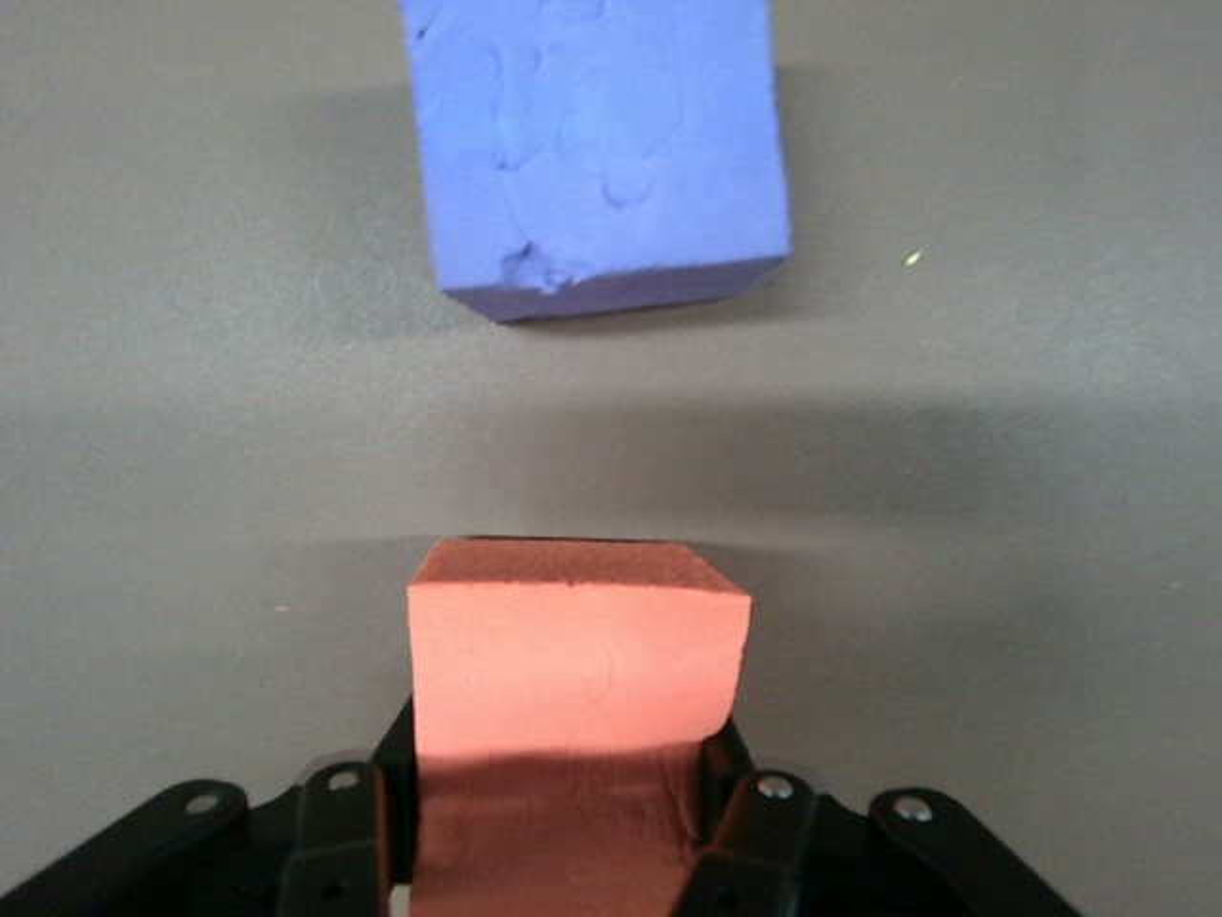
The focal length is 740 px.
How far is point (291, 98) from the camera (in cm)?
17.9
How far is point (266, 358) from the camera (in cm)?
18.6
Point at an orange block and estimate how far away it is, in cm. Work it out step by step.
Position in the image: (575, 663)
Edges: (417, 727), (718, 727)
Size in the image = 718 - 417 = 301 px
True size ≈ 5.2 cm
Distance = focal length · true size / size in the image = 740 · 5.2 / 301 = 12.8 cm
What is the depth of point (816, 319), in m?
0.185
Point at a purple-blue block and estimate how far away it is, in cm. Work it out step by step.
Position in the image: (604, 170)
Edges: (423, 164), (776, 128)
Size in the image = √((776 - 423)² + (164 - 128)²) = 355 px
True size ≈ 6.0 cm
Distance = focal length · true size / size in the image = 740 · 6.0 / 355 = 12.5 cm
